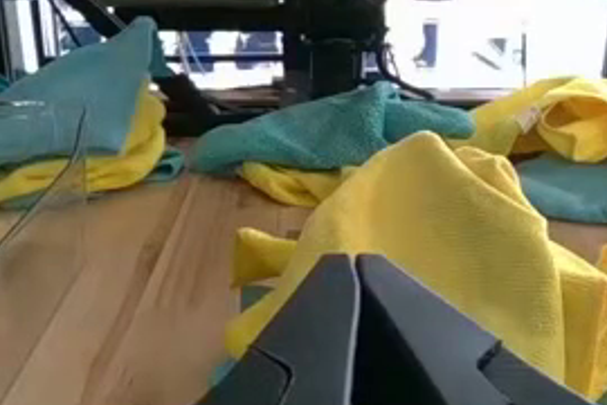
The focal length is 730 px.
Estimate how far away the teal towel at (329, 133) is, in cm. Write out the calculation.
Real size ≈ 22.4 cm
Edge pixels: (195, 169), (436, 105)
Size in the image = √((436 − 195)² + (169 − 105)²) = 249 px
Depth = focal length × real size / size in the image = 730 × 22.4 / 249 = 65.7 cm
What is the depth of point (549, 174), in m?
0.611
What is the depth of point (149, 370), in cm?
40.0
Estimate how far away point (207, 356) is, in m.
0.411
